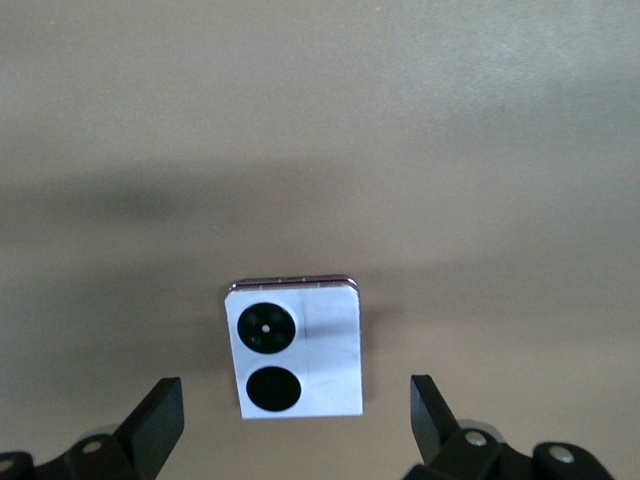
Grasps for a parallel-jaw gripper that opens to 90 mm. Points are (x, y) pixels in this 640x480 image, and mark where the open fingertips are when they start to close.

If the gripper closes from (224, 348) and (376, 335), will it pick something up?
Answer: Yes

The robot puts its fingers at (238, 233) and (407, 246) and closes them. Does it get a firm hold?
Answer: No

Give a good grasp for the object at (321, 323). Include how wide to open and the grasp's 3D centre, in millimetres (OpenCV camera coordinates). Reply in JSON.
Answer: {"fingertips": [[222, 348], [376, 342]], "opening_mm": 90, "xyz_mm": [-14, 60, 224]}

